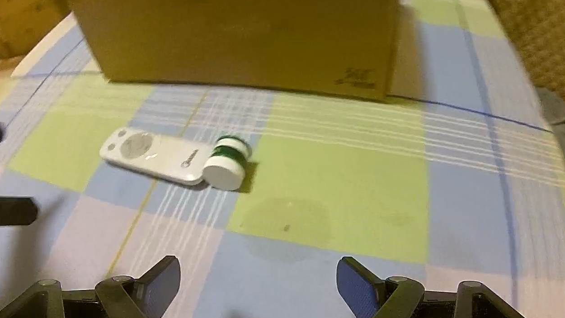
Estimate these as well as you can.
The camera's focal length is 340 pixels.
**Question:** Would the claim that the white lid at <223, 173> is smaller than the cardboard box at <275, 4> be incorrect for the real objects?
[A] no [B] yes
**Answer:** [A] no

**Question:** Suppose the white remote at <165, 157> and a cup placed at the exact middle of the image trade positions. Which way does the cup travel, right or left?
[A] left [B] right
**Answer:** [A] left

